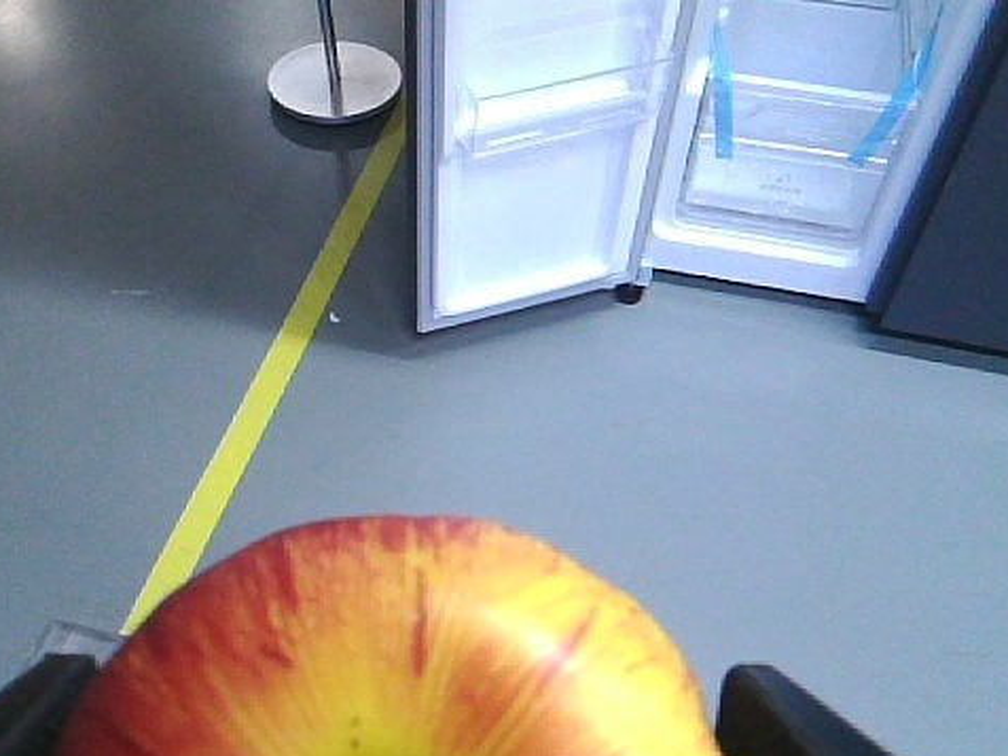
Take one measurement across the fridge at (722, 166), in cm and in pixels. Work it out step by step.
True span ~ 74.2 cm
Edges: (416, 166), (926, 166)
Apparent span = 926 - 416 = 510 px
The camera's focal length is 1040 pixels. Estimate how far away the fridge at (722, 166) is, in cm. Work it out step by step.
Distance from the camera = focal length * true span / apparent span = 1040 * 74.2 / 510 = 151.3 cm
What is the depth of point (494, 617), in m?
0.098
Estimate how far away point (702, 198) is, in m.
1.710
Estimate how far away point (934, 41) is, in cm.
145.8
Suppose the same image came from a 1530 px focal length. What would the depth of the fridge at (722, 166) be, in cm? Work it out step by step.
Distance from the camera = focal length * true span / apparent span = 1530 * 74.2 / 510 = 222.6 cm
